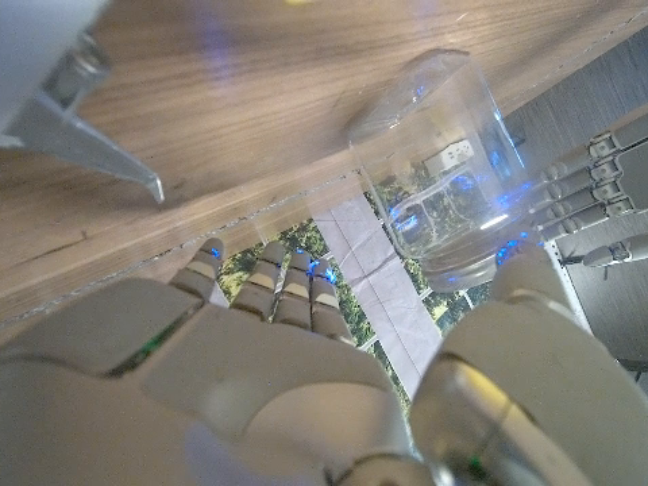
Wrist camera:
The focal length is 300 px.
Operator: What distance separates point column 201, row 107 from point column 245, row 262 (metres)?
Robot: From point column 201, row 107 to point column 245, row 262 it is 0.484m.
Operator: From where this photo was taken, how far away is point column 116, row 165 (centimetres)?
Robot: Looking through the camera, point column 116, row 165 is about 9.6cm away.
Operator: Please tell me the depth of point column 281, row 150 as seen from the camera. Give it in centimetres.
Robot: The estimated depth of point column 281, row 150 from the camera is 20.0cm.
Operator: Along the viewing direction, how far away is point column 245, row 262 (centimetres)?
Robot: Measured from the camera, point column 245, row 262 is 58.5cm away.
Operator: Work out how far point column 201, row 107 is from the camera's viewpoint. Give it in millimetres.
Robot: Point column 201, row 107 sits 119mm from the camera.
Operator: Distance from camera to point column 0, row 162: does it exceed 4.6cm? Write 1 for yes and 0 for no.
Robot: 1
